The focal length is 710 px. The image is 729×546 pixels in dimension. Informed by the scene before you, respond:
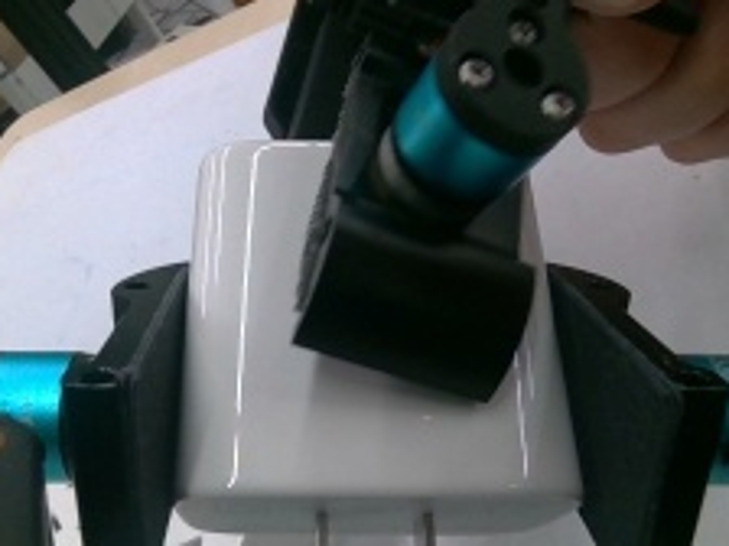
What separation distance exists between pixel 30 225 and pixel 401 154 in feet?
1.518

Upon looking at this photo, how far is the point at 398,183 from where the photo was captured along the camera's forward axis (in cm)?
8.2

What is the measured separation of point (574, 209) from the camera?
247mm

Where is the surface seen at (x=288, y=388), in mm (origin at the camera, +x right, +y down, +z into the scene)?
(-10, 14, 87)

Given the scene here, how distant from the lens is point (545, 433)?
0.290ft

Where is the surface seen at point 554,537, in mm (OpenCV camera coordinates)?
(44, 62, 167)

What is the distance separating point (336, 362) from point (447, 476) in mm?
19

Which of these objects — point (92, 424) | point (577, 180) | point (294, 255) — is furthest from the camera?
point (577, 180)

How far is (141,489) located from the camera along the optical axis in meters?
0.073

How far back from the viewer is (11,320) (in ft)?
1.271

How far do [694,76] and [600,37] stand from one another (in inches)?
0.82

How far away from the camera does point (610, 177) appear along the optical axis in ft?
0.822

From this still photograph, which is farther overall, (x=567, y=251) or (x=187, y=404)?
(x=567, y=251)

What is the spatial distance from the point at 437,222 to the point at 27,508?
5.1 cm

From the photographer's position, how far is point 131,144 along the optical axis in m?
0.493

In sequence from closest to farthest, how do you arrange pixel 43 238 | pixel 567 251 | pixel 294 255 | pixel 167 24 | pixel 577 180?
pixel 294 255 → pixel 567 251 → pixel 577 180 → pixel 43 238 → pixel 167 24

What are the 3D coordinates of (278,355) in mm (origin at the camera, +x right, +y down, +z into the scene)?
(-11, 11, 89)

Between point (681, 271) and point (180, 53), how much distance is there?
49.3 cm

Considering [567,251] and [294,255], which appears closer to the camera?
[294,255]

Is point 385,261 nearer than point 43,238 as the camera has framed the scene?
Yes

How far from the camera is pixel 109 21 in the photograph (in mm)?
3740

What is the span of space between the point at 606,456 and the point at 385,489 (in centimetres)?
2.6

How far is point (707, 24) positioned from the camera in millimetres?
143
